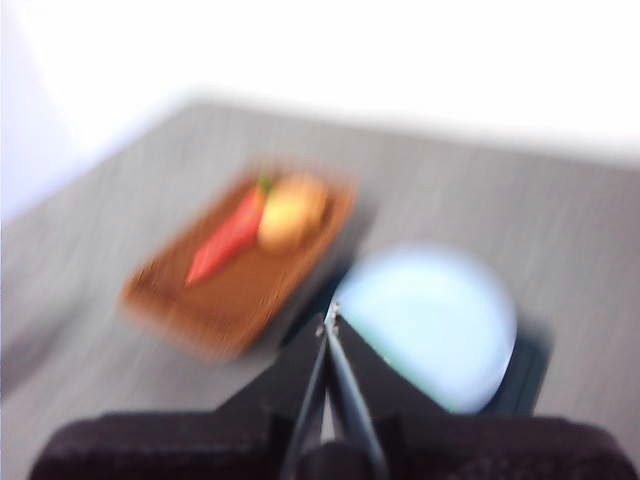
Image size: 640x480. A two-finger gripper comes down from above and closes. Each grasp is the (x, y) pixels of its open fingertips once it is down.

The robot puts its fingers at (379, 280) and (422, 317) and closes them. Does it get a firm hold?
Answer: Yes

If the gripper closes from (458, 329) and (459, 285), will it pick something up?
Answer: No

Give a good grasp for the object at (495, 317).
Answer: [[436, 317], [469, 288]]

